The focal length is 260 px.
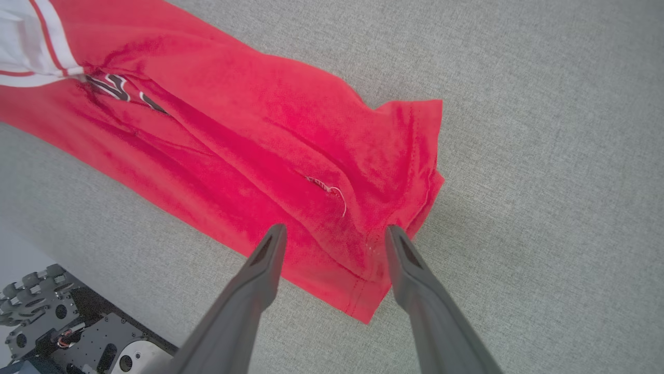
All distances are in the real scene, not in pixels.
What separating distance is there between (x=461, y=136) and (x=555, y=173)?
0.070 metres

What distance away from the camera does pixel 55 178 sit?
216 millimetres

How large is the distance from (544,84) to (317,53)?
0.555 ft

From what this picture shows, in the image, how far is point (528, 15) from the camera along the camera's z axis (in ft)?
0.619

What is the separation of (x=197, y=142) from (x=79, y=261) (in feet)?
0.519

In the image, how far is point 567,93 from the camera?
17.9 centimetres

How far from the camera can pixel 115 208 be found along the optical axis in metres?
0.207

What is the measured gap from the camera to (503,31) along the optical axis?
0.187 m

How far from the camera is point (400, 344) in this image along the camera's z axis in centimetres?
17.9

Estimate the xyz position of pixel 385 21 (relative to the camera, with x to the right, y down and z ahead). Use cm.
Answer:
(4.1, -14.1, 19.2)

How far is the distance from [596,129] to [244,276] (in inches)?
9.90

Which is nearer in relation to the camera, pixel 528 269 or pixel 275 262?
pixel 275 262

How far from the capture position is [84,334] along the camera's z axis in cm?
21.4

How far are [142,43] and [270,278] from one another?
206 millimetres

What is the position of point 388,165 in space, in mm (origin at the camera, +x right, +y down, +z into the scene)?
(34, -24, 150)

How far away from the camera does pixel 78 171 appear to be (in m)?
0.211

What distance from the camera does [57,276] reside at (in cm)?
21.9

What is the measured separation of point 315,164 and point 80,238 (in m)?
0.222

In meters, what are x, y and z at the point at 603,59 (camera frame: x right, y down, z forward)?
(0.209, -0.113, 0.182)

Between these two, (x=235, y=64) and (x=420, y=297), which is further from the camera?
(x=235, y=64)

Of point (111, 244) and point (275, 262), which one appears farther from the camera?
point (111, 244)
